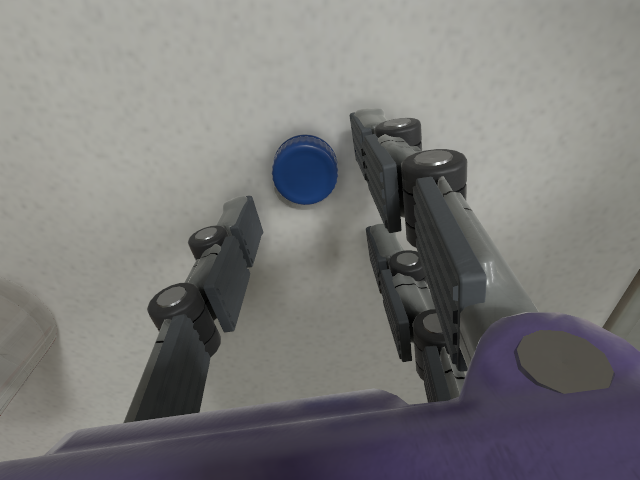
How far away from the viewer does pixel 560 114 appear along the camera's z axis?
0.532ft

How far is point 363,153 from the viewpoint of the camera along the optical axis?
0.402 ft

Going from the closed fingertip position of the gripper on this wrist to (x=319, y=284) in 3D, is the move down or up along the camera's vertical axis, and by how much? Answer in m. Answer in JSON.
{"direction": "down", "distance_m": 0.033}

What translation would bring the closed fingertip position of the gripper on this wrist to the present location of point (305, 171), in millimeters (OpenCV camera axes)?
(-2, -25, 14)

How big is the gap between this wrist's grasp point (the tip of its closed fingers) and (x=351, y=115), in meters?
0.047

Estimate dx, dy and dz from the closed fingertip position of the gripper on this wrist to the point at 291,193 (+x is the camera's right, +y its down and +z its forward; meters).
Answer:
(-0.009, -0.016, 0.019)

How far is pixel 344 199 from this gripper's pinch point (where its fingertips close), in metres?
0.042

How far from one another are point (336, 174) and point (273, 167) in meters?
0.029

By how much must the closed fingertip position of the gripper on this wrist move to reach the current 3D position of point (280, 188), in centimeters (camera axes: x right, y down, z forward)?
(-1.4, -1.8, 1.7)

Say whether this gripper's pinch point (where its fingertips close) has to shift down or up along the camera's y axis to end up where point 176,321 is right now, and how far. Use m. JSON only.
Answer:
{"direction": "down", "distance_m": 0.028}

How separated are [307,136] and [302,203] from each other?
0.031 metres

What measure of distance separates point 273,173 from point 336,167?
29 mm

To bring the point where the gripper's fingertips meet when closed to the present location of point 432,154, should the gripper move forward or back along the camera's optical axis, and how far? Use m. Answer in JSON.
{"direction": "back", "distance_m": 0.063}

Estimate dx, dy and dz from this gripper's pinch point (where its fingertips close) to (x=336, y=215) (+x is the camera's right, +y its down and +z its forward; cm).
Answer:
(1.3, -0.7, 4.0)

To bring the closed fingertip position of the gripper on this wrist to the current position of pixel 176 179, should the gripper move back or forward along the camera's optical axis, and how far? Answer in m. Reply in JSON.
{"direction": "forward", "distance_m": 0.028}

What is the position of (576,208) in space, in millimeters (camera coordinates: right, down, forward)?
(137, -17, 187)

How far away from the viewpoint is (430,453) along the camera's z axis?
0.027 metres

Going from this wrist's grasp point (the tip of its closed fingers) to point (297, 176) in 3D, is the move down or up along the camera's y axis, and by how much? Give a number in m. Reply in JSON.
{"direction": "up", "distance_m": 0.023}

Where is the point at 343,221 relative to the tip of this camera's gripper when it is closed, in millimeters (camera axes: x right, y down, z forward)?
(17, -4, 42)

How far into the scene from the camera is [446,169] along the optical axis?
0.251 feet
